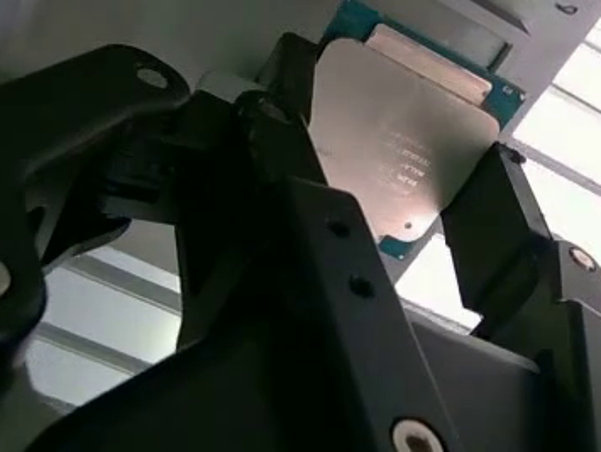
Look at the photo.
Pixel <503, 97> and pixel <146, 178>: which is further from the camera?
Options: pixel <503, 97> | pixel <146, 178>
pixel <503, 97>

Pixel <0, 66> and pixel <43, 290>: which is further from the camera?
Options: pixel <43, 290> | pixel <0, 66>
pixel <0, 66>

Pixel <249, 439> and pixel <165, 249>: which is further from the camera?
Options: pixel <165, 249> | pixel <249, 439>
pixel <165, 249>

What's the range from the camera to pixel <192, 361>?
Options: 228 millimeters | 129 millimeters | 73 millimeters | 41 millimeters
73 millimeters

